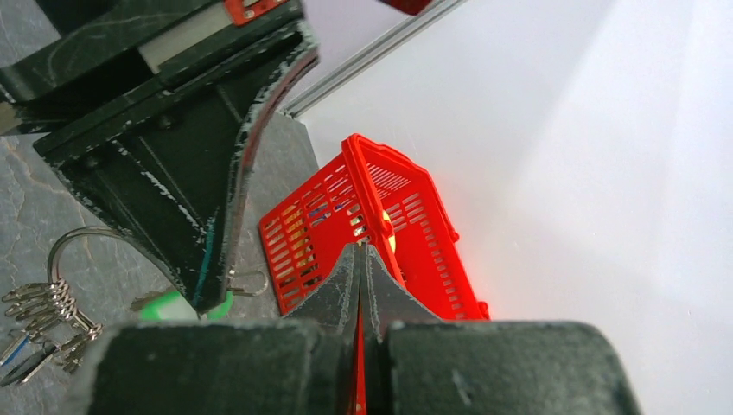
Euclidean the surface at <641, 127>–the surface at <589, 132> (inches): 3.1
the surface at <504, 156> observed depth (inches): 28.7
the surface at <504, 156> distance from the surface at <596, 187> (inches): 6.6
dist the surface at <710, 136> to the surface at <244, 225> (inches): 30.4
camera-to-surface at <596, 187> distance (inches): 25.8
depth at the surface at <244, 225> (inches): 24.2
